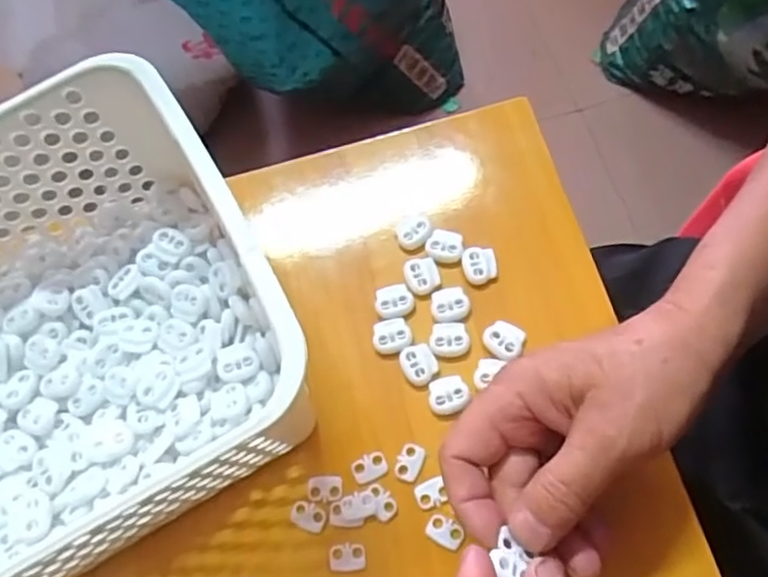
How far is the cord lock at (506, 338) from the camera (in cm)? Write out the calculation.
Endpoints: (482, 339), (526, 339)
Real size: about 2.4 cm
Size in the image = 526 - 482 = 44 px
Focal length: about 670 px
Depth = focal length * real size / size in the image = 670 * 2.4 / 44 = 36.5 cm
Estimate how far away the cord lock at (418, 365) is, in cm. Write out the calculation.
Endpoints: (406, 347), (429, 382)
Real size: about 2.3 cm
Size in the image = sqrt((429 - 406)^2 + (382 - 347)^2) = 42 px
Depth = focal length * real size / size in the image = 670 * 2.3 / 42 = 36.7 cm
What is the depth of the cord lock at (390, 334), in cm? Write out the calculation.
Endpoints: (372, 337), (412, 337)
Real size: about 2.3 cm
Size in the image = 412 - 372 = 40 px
Depth = focal length * real size / size in the image = 670 * 2.3 / 40 = 38.5 cm
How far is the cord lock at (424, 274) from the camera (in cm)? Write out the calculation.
Endpoints: (422, 257), (422, 296)
Real size: about 2.2 cm
Size in the image = 296 - 257 = 39 px
Depth = focal length * real size / size in the image = 670 * 2.2 / 39 = 37.8 cm
